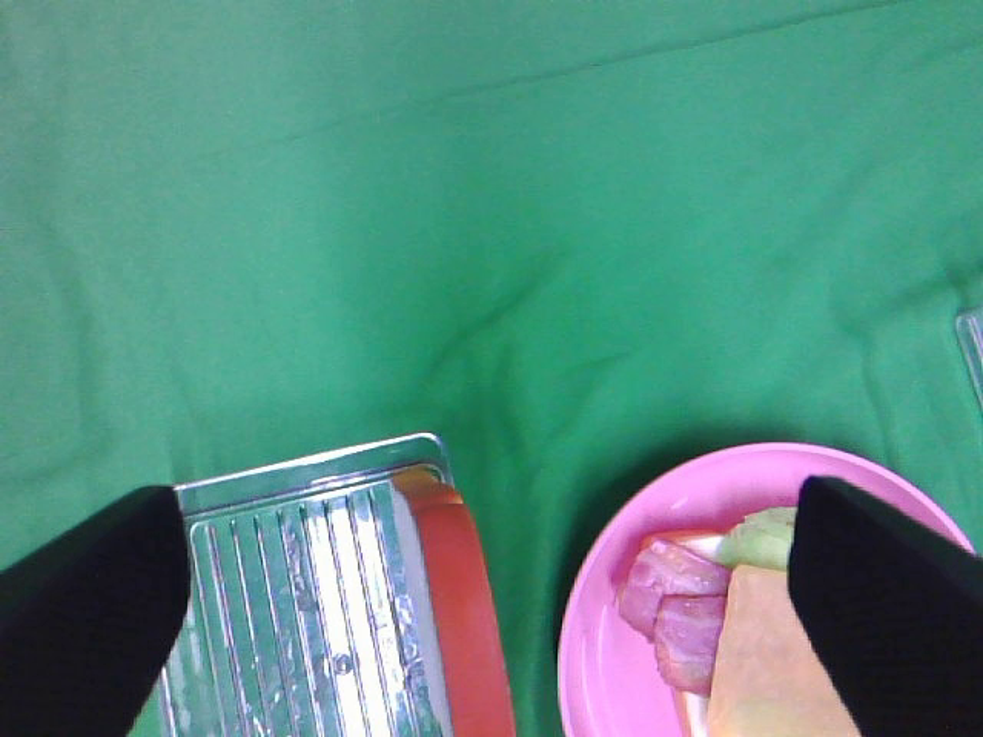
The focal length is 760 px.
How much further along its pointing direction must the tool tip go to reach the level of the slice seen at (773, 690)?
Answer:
16.2 cm
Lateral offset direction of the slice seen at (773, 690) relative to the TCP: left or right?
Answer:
Right
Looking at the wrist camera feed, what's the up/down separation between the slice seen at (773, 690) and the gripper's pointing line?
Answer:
Down: 20.0 cm
